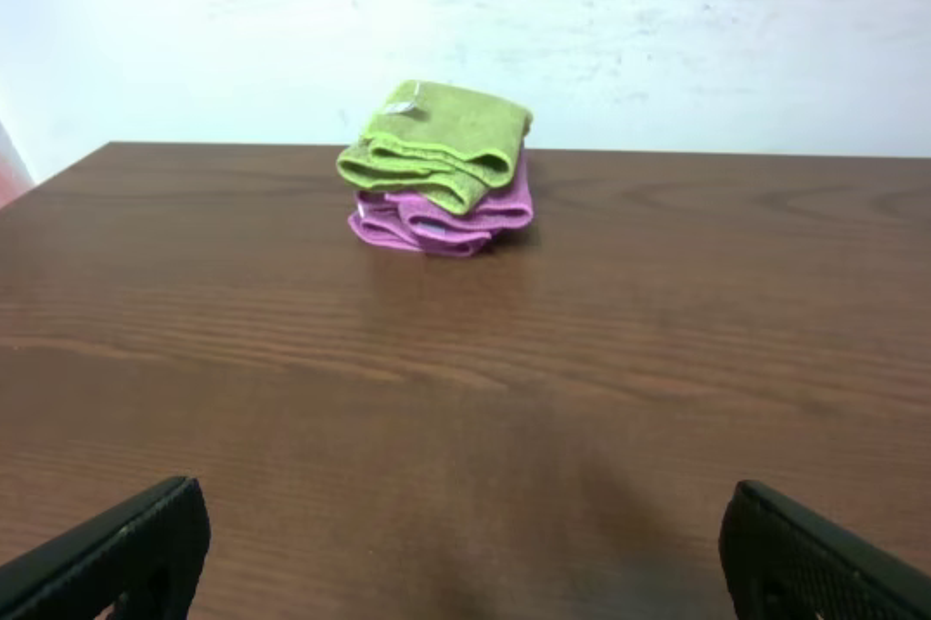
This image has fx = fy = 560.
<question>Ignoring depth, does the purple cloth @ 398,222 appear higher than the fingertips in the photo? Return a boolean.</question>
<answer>True.</answer>
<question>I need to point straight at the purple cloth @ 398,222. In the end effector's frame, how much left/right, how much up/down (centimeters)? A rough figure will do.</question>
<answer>5 cm left; 6 cm down.</answer>
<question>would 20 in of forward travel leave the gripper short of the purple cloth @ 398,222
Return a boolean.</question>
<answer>False</answer>
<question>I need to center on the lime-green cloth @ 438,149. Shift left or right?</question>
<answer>Left.</answer>
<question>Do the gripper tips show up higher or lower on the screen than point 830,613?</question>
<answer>Higher.</answer>
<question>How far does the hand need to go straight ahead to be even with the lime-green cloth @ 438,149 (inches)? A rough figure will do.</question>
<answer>13 in.</answer>
